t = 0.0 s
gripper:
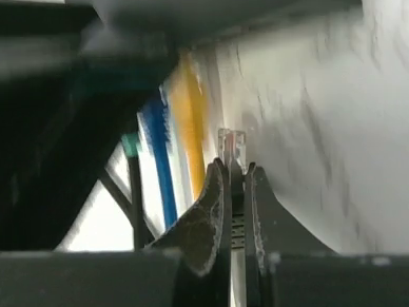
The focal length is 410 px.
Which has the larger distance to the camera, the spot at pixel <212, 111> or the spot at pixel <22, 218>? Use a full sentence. Ranking the spot at pixel <212, 111> and the spot at pixel <22, 218> by depth, the farther comes out as the spot at pixel <212, 111>.
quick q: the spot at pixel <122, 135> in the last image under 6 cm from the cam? No
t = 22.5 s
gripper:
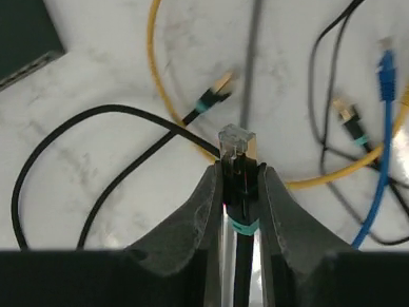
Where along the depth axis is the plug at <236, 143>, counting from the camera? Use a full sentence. The depth of the plug at <236, 143> is 13.5 cm.
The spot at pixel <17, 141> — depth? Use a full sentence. Relative to the camera, the spot at pixel <17, 141> sits at a depth of 42.7 cm.
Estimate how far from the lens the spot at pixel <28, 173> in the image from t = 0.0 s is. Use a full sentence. The spot at pixel <28, 173> in the image from t = 0.0 s appears at a camera distance of 11.5 cm.
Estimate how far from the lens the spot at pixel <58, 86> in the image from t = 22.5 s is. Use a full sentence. Along the camera's viewing axis, the spot at pixel <58, 86> in the image from t = 22.5 s is 40.1 cm out.
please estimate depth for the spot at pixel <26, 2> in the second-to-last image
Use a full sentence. The camera is separated from the spot at pixel <26, 2> in the second-to-last image by 15.6 cm.
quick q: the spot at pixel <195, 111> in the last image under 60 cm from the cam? Yes
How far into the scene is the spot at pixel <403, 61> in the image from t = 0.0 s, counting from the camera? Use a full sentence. The camera sees the spot at pixel <403, 61> in the image from t = 0.0 s at a depth of 10.1 cm.
